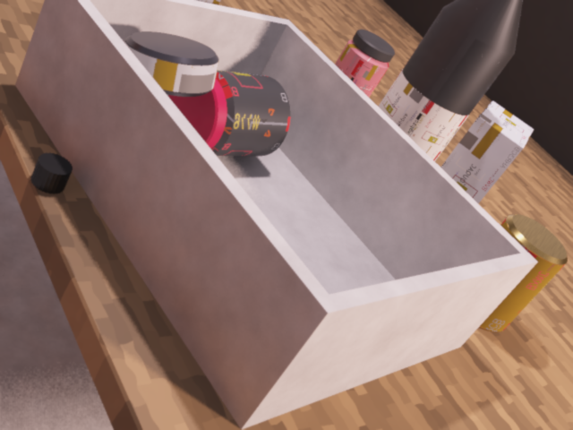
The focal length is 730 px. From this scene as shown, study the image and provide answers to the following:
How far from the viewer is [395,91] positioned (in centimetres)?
78.3

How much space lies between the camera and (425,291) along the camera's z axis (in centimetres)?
52.5

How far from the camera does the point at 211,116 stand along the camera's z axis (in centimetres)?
69.4

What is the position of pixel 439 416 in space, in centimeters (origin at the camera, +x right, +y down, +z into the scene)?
(13.0, 17.1, 61.8)

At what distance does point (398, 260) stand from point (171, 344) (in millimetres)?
300

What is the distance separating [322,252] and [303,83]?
0.211 metres

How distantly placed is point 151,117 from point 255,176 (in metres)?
0.239

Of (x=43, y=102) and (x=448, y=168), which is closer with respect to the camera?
(x=43, y=102)

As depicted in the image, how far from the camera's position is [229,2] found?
46.37 inches

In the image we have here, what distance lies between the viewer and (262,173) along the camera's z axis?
0.786 metres

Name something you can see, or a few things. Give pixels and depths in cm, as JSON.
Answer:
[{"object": "can", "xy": [175, 62], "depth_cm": 62.2}, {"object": "jar", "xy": [239, 114], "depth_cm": 70.7}, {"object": "cap", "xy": [51, 173], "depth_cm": 57.9}]

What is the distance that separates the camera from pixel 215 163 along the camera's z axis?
0.511 meters

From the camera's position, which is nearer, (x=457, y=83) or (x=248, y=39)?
(x=457, y=83)

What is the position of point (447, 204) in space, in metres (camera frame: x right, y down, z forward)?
(0.156, -0.010, 0.705)

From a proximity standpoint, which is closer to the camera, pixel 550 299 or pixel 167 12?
pixel 167 12

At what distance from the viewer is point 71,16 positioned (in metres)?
0.615

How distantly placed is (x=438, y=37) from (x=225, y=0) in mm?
529

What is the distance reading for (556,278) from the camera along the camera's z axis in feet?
3.178
